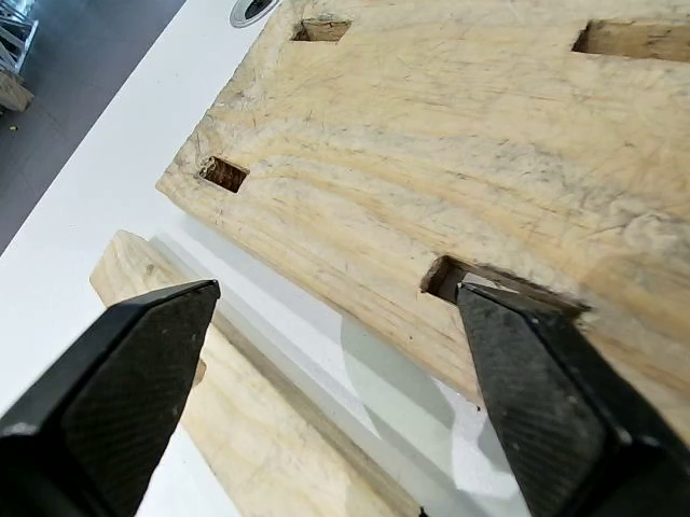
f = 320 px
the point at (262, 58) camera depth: 19.7 centimetres
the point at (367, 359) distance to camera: 13.0 centimetres
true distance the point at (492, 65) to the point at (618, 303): 9.6 centimetres
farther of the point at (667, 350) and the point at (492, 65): the point at (492, 65)
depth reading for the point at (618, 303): 7.9 centimetres
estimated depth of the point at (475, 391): 8.2 centimetres
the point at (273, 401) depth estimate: 11.7 centimetres
